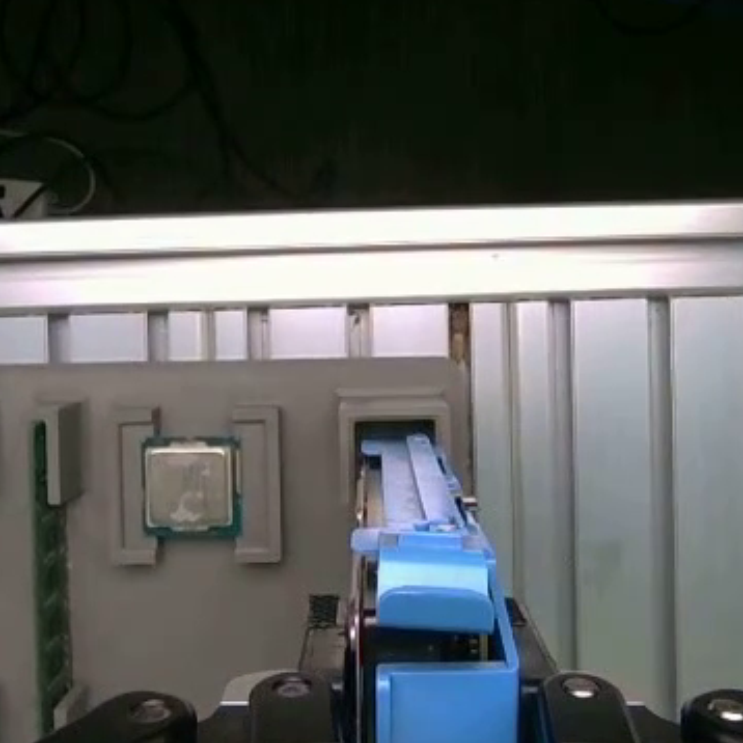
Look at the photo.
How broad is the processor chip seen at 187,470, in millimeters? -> 34 millimeters
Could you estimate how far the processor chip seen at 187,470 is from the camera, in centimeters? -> 30 centimeters
